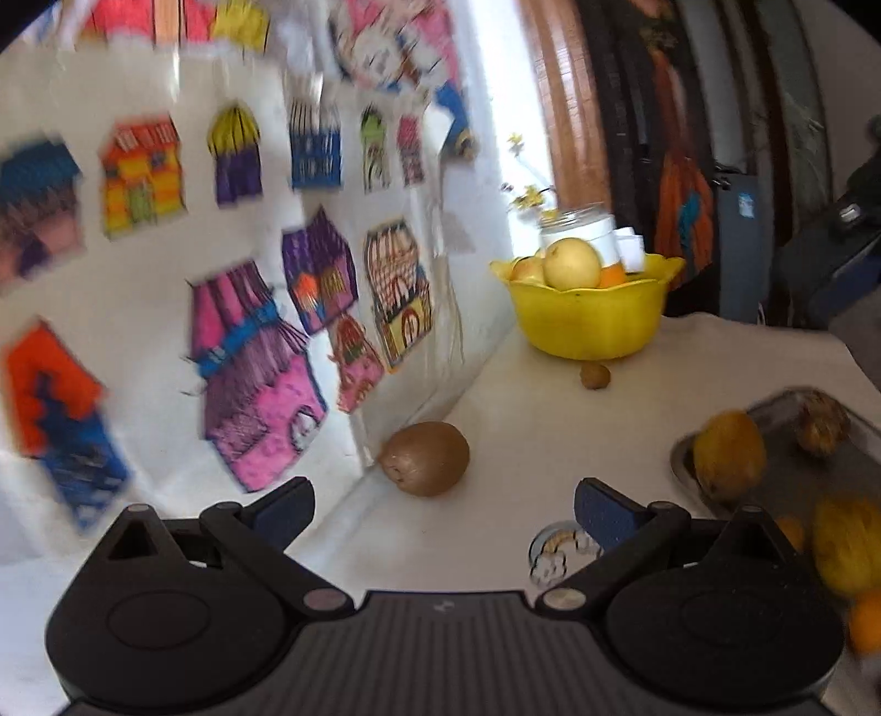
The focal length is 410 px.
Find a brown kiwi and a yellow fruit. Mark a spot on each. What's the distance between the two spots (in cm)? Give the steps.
Brown kiwi: at (423, 458), depth ≈ 26.9 cm
Yellow fruit: at (570, 259), depth ≈ 33.9 cm
Gap across the image ≈ 20.3 cm
Depth gap = 33.9 - 26.9 = 7.0 cm
Total distance = √(gap across the image² + depth gap²) = √(20.3² + 7.0²) = 21.5 cm
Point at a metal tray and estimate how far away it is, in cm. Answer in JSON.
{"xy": [784, 473], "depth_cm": 21.7}
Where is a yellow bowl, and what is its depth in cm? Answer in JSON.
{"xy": [579, 324], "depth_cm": 38.2}
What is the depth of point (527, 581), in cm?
20.7
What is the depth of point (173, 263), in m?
0.139
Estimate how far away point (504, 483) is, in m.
0.287
